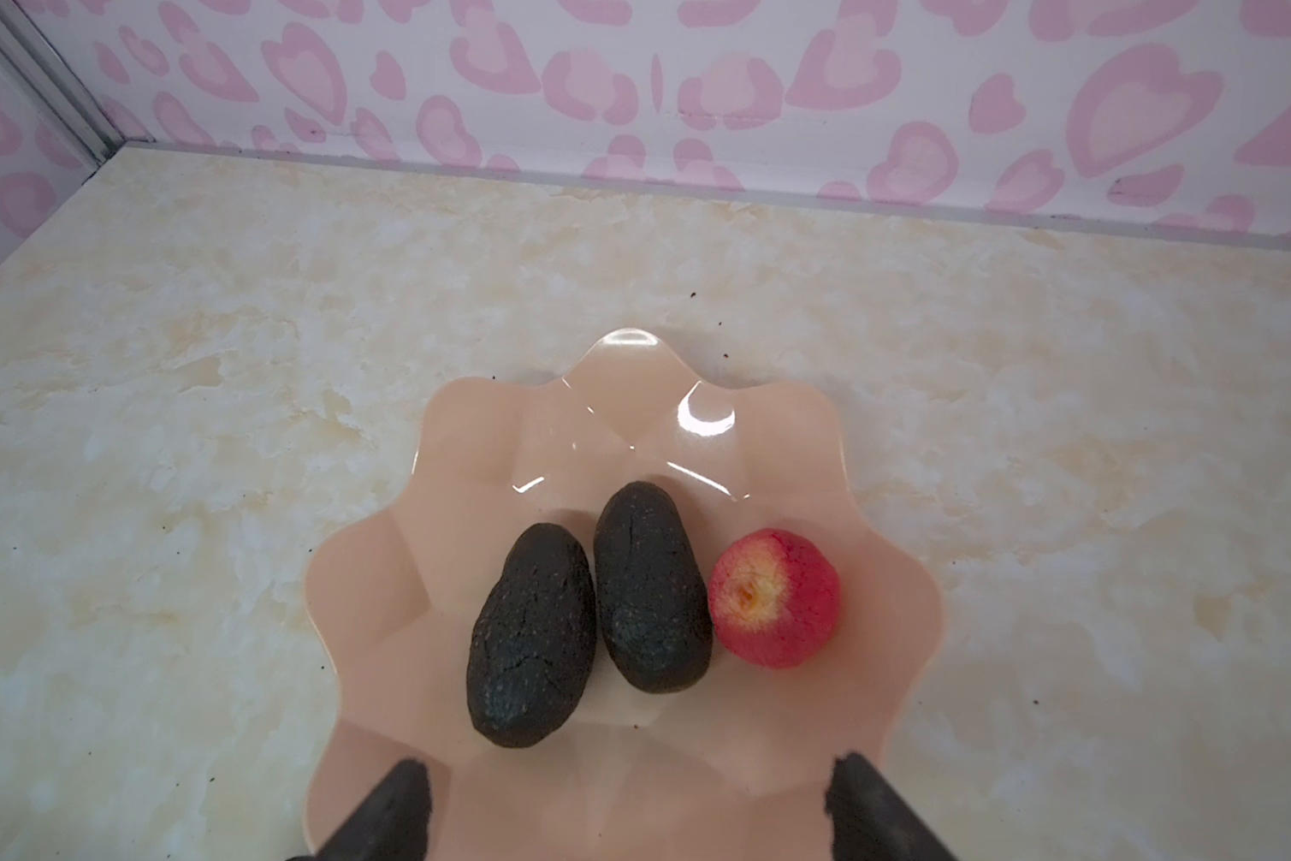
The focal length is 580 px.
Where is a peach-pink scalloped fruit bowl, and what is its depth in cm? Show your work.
Position in the image: (631, 846)
Edge pixels: (312, 560), (851, 750)
Span in the image = sqrt((851 - 312)^2 + (750 - 560)^2) = 572 px
Real span: about 22.8 cm
Distance from the camera = focal length * real span / span in the image = 580 * 22.8 / 572 = 23.1 cm
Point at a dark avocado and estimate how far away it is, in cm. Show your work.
Position in the image: (535, 627)
Edge pixels: (474, 626), (595, 646)
Span in the image = sqrt((595 - 474)^2 + (646 - 626)^2) = 123 px
Real span: about 5.1 cm
Distance from the camera = focal length * real span / span in the image = 580 * 5.1 / 123 = 24.0 cm
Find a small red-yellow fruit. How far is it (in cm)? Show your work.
Position in the image: (774, 581)
Edge pixels: (708, 598), (839, 598)
Span in the image = 839 - 708 = 131 px
Real span: about 5.0 cm
Distance from the camera = focal length * real span / span in the image = 580 * 5.0 / 131 = 22.1 cm
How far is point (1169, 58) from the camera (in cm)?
33.1
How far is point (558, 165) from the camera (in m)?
0.495
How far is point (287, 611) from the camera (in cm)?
31.0
